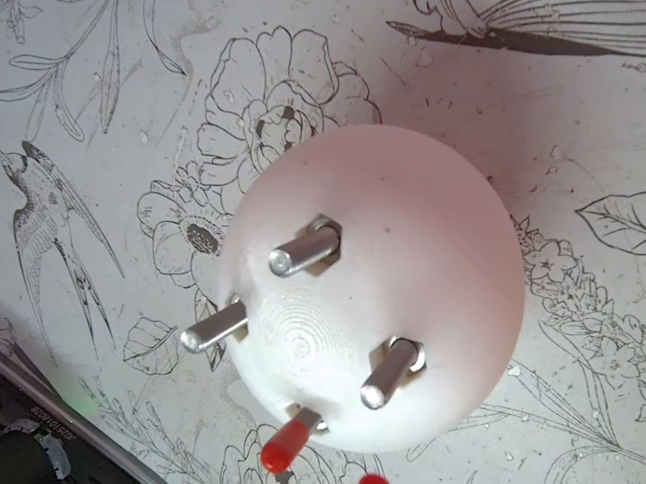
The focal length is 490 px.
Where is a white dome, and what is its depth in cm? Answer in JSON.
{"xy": [372, 286], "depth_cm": 14.0}
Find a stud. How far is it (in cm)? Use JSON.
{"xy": [305, 248], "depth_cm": 13.5}
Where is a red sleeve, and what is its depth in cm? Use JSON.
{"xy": [285, 448], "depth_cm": 14.5}
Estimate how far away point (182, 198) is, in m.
0.29
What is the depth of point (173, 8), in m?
0.26
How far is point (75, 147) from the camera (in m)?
0.32
